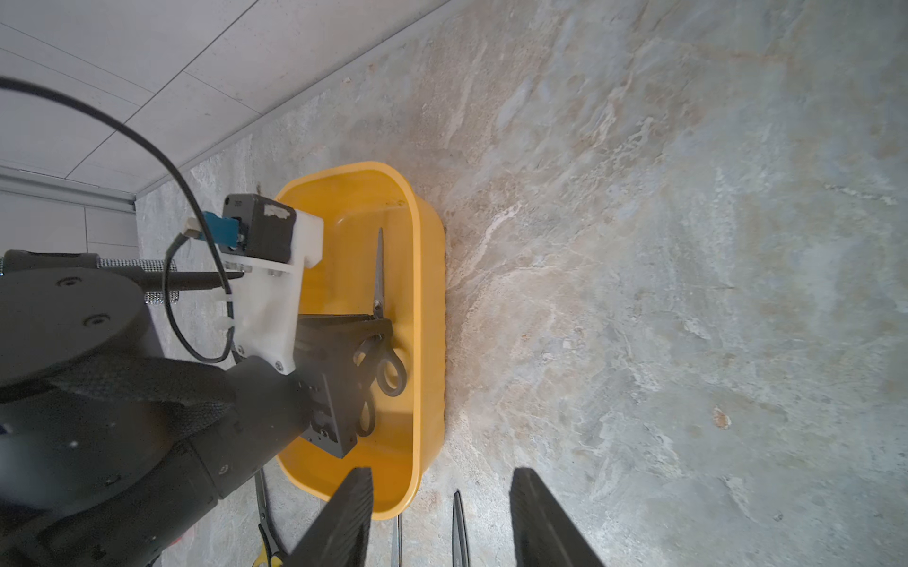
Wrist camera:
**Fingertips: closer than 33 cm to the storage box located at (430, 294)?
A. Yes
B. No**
A

